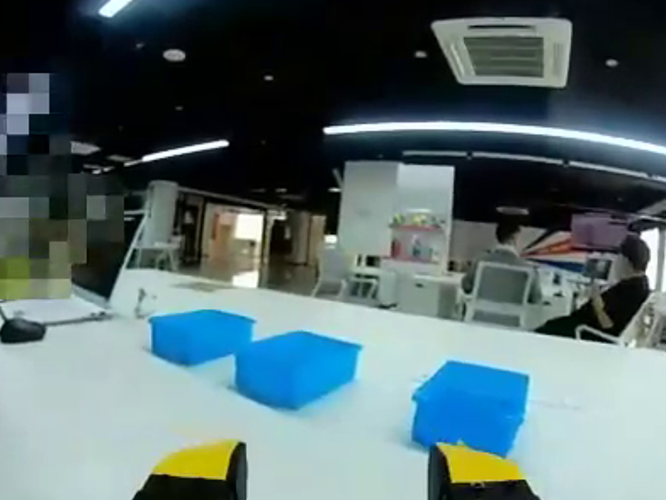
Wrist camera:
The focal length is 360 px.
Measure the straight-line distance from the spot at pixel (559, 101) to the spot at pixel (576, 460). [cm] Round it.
Approximately 344 cm
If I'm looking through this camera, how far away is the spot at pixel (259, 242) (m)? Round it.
Approximately 4.61 m
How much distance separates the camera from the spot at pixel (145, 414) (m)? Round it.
Approximately 0.33 m
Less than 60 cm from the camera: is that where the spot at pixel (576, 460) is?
Yes
